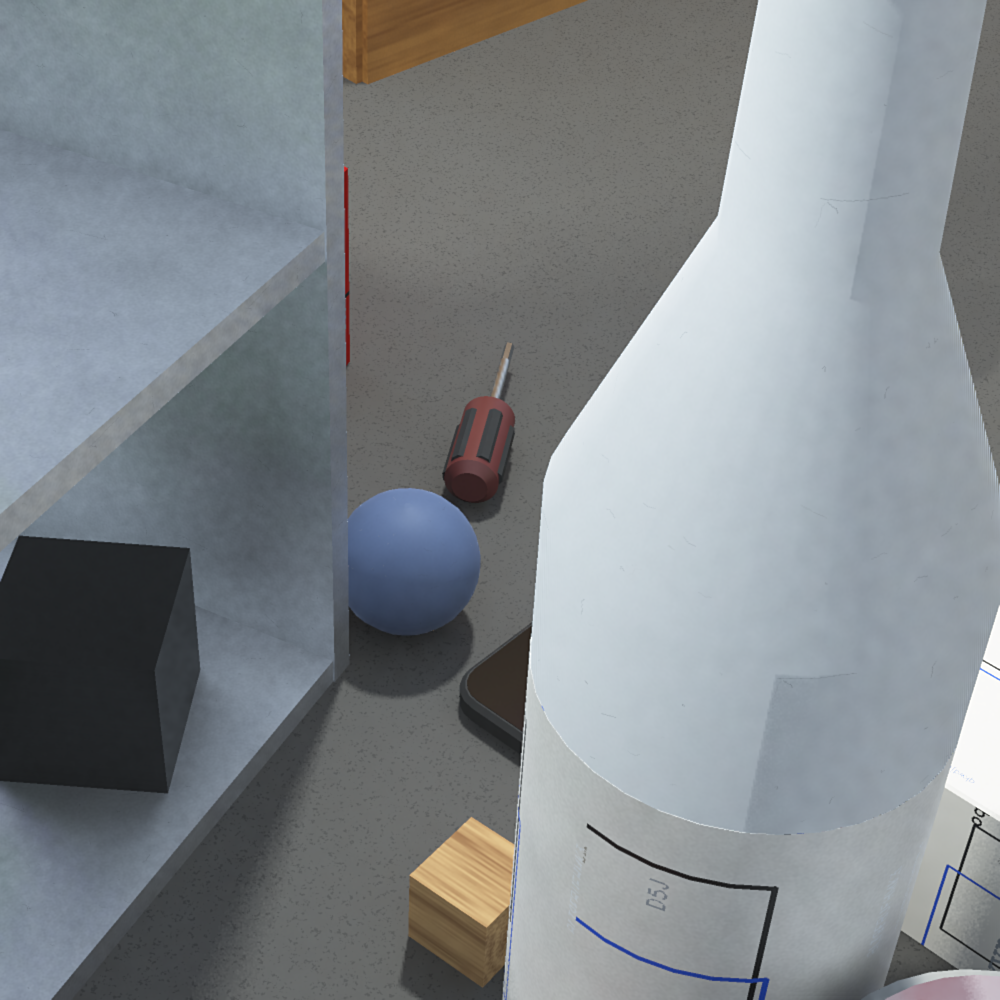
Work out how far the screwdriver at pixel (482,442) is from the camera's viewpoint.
57.4 cm
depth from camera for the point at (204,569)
51.3 cm
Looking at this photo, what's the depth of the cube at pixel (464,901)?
42.8 cm
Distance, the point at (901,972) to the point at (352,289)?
33.6 cm
